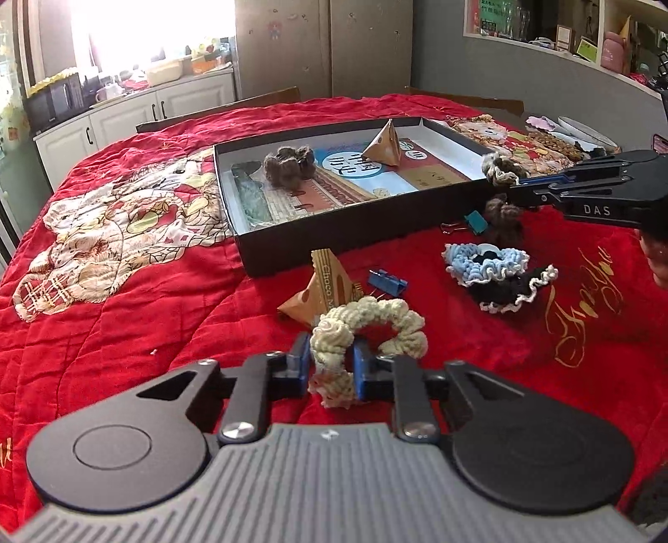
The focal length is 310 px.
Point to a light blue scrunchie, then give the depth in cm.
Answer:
(480, 261), 20.4 cm

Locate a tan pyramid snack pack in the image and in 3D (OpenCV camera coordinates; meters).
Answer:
(382,144), at (0.061, -0.142, 0.344)

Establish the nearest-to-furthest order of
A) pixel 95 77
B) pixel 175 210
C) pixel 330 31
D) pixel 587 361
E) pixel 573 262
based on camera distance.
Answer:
pixel 587 361
pixel 573 262
pixel 175 210
pixel 330 31
pixel 95 77

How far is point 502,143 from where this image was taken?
0.47m

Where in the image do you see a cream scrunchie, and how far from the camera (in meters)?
(368, 330), 0.155 meters

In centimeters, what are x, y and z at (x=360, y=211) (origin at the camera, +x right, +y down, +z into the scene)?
(2.2, -4.0, 22.8)

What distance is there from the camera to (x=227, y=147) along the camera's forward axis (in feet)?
1.16

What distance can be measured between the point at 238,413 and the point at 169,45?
227.5 centimetres

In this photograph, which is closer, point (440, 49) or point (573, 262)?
point (573, 262)

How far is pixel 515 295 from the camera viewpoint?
17.3 centimetres

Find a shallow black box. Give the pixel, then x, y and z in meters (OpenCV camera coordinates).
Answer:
(292, 234), at (-0.027, -0.022, 0.216)

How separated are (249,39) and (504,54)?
1092mm

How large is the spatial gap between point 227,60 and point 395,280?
1875 mm

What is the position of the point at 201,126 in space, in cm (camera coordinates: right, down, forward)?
(-25.8, -27.8, 54.0)

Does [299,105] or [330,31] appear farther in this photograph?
[330,31]

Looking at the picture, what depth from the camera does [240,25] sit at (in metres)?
1.02

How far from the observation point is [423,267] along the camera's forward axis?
0.23 meters

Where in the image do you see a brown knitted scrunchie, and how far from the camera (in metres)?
[288, 165], 0.301 metres

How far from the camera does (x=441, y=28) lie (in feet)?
3.73

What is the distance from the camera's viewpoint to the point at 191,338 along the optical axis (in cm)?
18.6

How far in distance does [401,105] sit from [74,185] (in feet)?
2.23

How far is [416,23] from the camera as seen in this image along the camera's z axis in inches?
49.57

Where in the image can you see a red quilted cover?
(125, 318)
